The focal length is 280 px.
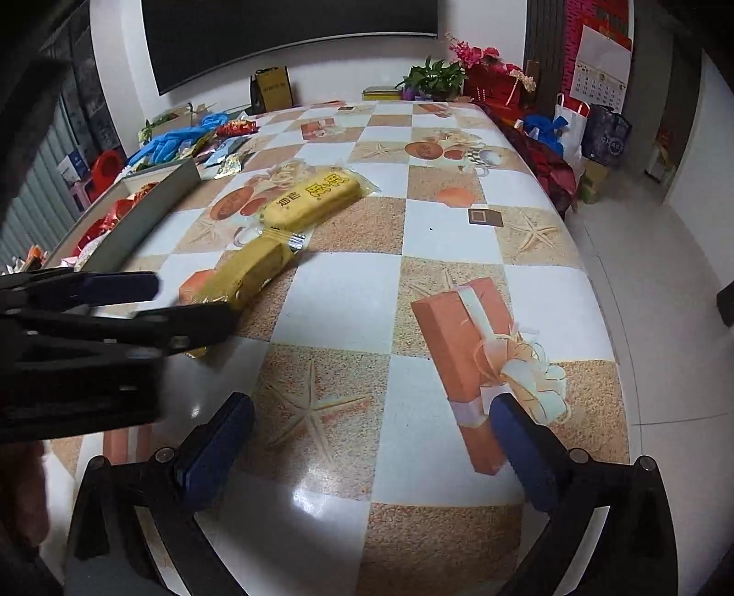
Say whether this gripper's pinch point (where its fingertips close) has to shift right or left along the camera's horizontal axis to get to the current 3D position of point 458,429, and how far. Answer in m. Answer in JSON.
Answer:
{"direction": "right", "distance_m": 0.035}

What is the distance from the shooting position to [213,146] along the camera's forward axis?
31.2 cm

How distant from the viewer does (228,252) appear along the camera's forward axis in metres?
0.180

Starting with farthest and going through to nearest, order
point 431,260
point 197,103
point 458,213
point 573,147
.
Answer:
point 197,103
point 573,147
point 458,213
point 431,260

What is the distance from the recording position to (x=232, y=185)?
0.805ft

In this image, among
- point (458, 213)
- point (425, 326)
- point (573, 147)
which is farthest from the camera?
point (573, 147)

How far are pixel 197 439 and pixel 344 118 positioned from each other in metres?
0.434

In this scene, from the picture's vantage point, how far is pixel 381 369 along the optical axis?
0.125m

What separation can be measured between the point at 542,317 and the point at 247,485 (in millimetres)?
165

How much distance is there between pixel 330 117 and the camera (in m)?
0.362

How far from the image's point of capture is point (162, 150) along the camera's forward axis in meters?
0.334

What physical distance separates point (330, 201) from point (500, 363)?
15.4 cm

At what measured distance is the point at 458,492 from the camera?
9.0cm

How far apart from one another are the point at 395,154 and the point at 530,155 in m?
0.661

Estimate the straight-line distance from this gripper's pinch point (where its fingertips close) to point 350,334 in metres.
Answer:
0.029

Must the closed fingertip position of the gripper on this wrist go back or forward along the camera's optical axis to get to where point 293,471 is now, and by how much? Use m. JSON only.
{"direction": "back", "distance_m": 0.030}

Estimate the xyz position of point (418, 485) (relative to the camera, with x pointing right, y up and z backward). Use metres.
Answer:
(0.019, -0.066, -0.094)

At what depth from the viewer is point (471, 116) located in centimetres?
33.9

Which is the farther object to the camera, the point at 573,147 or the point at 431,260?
the point at 573,147

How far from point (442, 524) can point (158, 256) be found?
27.0 cm

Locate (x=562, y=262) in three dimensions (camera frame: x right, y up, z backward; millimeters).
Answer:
(126, 34, -153)

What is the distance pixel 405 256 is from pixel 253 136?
0.361 m

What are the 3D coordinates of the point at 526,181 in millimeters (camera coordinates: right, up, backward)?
(144, 122, -212)

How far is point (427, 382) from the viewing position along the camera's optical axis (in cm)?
12.0

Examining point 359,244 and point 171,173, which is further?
point 171,173

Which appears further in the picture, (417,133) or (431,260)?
(417,133)

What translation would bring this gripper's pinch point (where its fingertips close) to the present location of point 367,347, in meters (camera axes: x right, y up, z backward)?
(-0.003, 0.021, -0.003)
